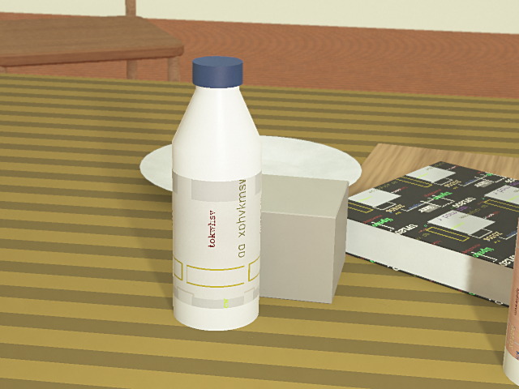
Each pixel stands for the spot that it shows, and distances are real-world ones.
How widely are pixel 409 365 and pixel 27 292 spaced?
0.259 meters

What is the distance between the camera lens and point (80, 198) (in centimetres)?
86.7

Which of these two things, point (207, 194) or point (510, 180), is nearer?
point (207, 194)

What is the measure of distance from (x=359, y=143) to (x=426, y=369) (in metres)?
0.467

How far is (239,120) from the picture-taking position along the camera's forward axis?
0.611m

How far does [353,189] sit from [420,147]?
152mm

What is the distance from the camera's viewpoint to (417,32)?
5113 millimetres

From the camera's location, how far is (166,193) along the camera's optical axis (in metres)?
0.885

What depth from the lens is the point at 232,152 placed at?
0.606 meters

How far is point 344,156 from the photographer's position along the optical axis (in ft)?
3.089

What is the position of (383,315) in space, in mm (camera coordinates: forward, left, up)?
(667, -80, -78)

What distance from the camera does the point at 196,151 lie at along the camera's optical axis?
23.89 inches

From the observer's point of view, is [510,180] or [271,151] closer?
[510,180]

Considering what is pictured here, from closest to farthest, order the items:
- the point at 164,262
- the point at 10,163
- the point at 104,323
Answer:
the point at 104,323, the point at 164,262, the point at 10,163

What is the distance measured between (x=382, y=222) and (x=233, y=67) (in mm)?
197

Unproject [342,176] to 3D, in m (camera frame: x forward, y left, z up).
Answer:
(0.894, -0.072, 0.016)

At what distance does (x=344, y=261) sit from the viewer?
74.6 cm
